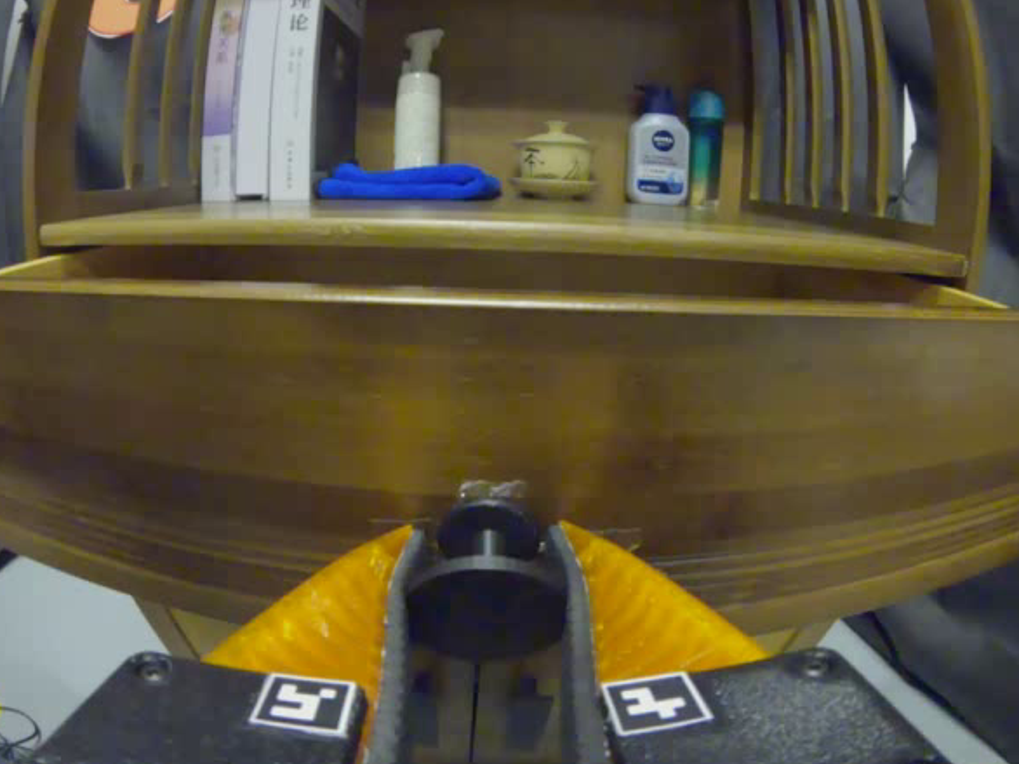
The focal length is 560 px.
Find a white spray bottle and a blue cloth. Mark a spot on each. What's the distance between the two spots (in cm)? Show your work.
White spray bottle: pixel (419, 87), depth ≈ 50.5 cm
Blue cloth: pixel (451, 183), depth ≈ 43.6 cm
Difference across the image ≈ 13.9 cm
Depth difference = 50.5 - 43.6 = 6.9 cm
Total distance = √(difference across the image² + depth difference²) = √(13.9² + 6.9²) = 15.5 cm
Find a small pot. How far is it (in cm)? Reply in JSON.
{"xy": [552, 152], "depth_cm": 48.6}
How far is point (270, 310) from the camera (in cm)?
12.7
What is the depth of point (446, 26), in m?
0.526
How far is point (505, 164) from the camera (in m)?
0.568
